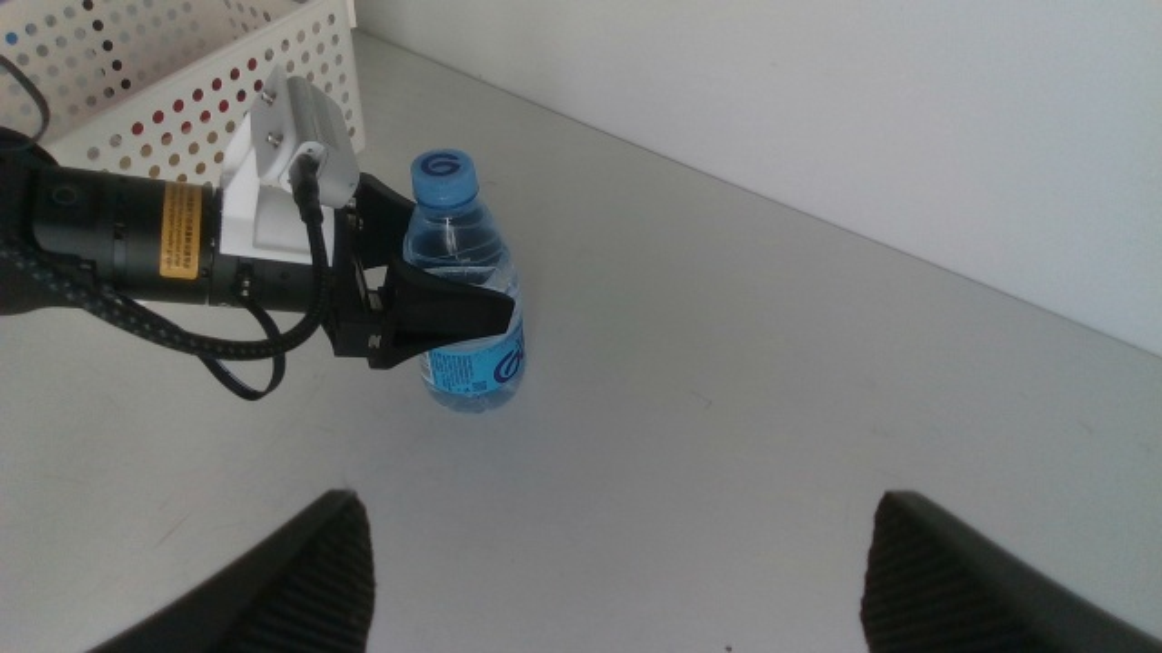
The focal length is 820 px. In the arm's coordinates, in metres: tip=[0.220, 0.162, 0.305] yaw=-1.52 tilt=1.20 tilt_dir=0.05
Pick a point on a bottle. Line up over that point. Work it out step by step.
Bottle: at (476, 369)
Spot straight below the gripper: below the picture
Error right in the picture: about -0.069 m
Error up in the picture: about 0.280 m
Picture right, in the arm's axes = (cos(yaw), sin(yaw)) = (cos(-1.52), sin(-1.52)) = (0.051, -0.999)
Picture up, in the arm's axes = (-sin(yaw), cos(yaw)) = (0.999, 0.051)
Move = error right * picture right + error up * picture up = -0.069 * (0.051, -0.999) + 0.280 * (0.999, 0.051) = (0.276, 0.083) m
Target = tip + move = (0.220, 0.162) + (0.276, 0.083) = (0.496, 0.245) m
Length of the move = sqrt(0.276^2 + 0.083^2) = 0.288 m
Lined up to begin with (within 0.02 m)? 0.288 >= 0.02, so no
